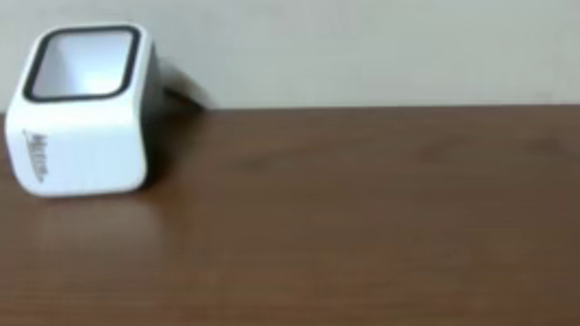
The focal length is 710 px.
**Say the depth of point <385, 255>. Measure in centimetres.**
The camera is 41.5 cm from point <385, 255>.

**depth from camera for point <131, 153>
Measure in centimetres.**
50.0 cm from the camera.

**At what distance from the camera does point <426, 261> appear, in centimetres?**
40.4 cm.

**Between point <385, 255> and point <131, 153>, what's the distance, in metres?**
The distance is about 0.191 m.

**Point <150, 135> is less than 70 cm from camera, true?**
Yes.

